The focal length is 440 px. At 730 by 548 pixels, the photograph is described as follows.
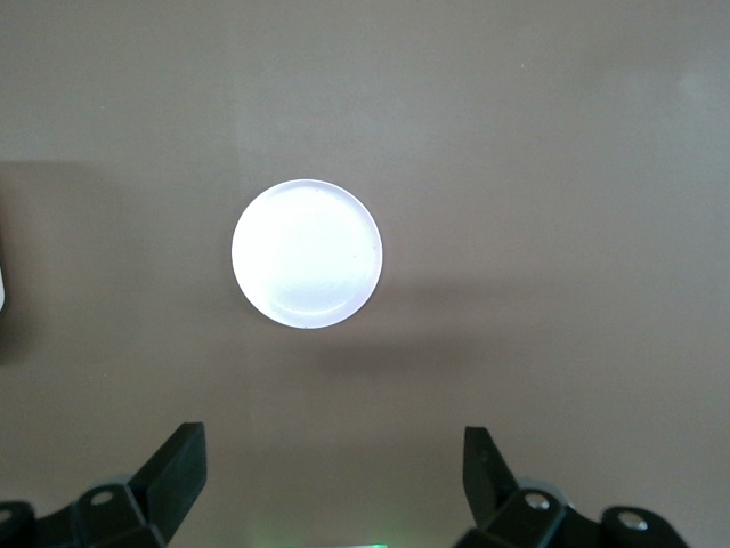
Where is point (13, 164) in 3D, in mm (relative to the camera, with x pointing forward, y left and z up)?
(537, 436, 136)

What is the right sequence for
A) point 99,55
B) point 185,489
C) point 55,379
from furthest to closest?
point 55,379, point 99,55, point 185,489

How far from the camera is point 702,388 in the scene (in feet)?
1.982

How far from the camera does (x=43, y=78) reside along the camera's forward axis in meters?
0.521

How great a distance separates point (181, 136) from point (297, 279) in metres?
0.223

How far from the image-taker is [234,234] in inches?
21.07

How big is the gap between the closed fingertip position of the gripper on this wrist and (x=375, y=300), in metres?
0.413

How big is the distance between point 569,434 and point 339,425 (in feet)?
1.057

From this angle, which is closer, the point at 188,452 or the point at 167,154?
the point at 188,452

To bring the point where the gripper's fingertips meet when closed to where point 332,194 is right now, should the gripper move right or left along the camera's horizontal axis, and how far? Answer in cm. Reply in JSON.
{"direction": "left", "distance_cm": 3.3}

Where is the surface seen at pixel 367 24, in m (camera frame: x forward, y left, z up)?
(0.516, 0.000, 0.296)

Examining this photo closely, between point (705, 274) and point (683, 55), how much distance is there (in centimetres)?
27.6

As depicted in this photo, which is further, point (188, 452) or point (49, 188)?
point (49, 188)

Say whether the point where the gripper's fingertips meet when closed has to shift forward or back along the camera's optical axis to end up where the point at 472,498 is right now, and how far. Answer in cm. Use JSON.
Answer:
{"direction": "back", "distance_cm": 2.9}

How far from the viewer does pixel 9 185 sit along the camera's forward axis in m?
0.542

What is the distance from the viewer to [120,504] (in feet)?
0.344

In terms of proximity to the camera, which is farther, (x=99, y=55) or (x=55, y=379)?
(x=55, y=379)

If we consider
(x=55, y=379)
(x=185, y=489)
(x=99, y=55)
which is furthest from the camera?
(x=55, y=379)

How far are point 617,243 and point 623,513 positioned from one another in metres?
0.545

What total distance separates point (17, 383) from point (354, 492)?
482 mm

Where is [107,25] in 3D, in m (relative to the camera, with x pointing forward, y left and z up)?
(0.512, 0.304, 0.293)

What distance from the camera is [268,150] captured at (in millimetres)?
540

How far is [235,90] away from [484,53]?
0.301m

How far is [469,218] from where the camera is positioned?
22.00 inches

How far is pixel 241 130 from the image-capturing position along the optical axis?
0.535 meters

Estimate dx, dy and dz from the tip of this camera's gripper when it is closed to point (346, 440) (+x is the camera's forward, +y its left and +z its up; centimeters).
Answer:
(44.5, 1.9, -16.7)

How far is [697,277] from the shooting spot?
22.71 inches
